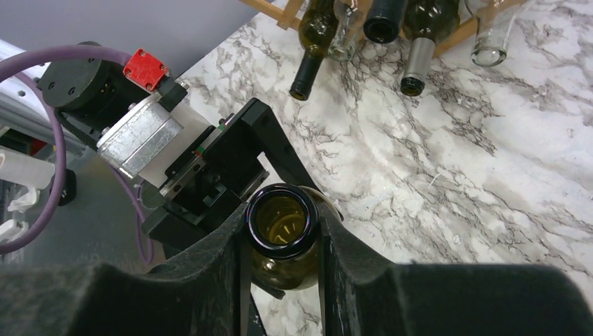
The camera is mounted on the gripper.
The spot at pixel (371, 199) vs the spot at pixel (261, 229), which is nearer the lens?
spot at pixel (261, 229)
distance camera the spot at pixel (364, 195)
Measure in cm.
42.6
Please report how much more distance separates the camera from the spot at pixel (444, 199) than from the spot at pixel (270, 206). Measure in cm.
26.4
distance from camera to the spot at pixel (212, 87), in cm?
64.8
Let me know the depth of the spot at pixel (420, 197). Measure in cm.
39.6
How far is the spot at pixel (371, 199) to the spot at pixel (270, 206), in cm?
32.3
